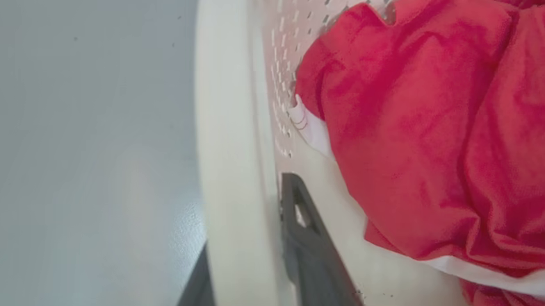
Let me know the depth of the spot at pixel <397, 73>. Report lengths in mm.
About 169 millimeters

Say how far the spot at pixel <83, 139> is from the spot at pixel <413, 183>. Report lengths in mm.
About 341 millimeters

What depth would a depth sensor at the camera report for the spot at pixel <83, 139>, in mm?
About 368 millimeters

